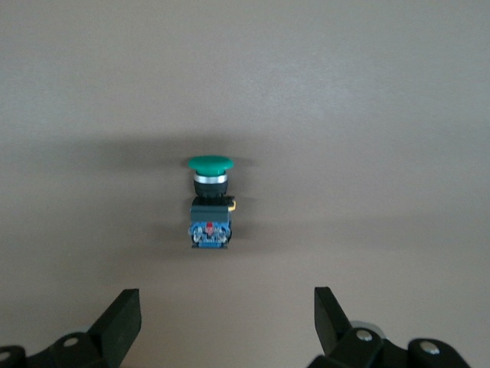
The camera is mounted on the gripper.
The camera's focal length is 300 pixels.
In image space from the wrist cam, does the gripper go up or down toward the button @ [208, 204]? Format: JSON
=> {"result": "up"}
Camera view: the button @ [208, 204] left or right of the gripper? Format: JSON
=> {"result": "left"}
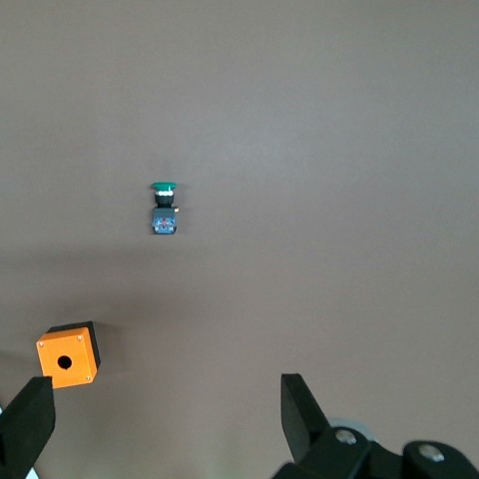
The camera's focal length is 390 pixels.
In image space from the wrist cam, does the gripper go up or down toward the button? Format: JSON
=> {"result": "up"}
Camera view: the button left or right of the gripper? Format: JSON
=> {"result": "left"}
